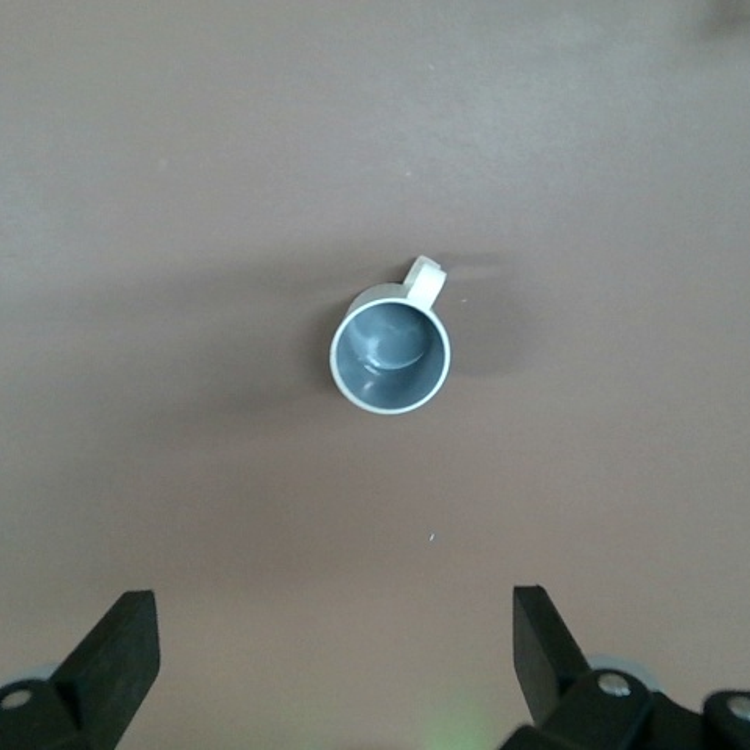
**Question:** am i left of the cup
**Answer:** Yes

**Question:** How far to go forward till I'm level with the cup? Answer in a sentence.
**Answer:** That'd be 0.352 metres.

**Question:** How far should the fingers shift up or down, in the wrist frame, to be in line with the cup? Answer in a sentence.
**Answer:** Go 0.035 metres up.

